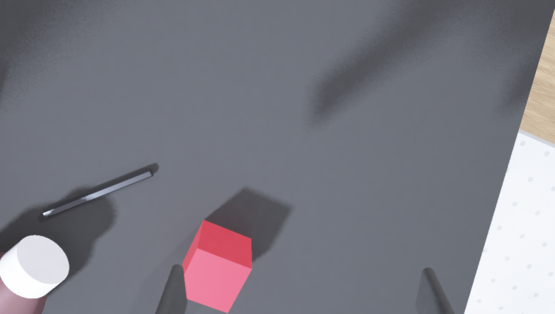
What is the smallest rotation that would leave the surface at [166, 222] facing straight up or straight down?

0 deg

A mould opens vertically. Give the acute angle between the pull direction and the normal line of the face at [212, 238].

90 deg

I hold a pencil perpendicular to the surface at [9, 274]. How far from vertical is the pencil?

27 deg

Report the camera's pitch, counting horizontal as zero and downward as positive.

70 deg

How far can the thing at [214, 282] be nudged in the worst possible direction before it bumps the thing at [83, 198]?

3.9 centimetres

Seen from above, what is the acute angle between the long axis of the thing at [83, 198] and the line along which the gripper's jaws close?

22 deg

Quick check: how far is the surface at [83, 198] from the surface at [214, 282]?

8.6 centimetres

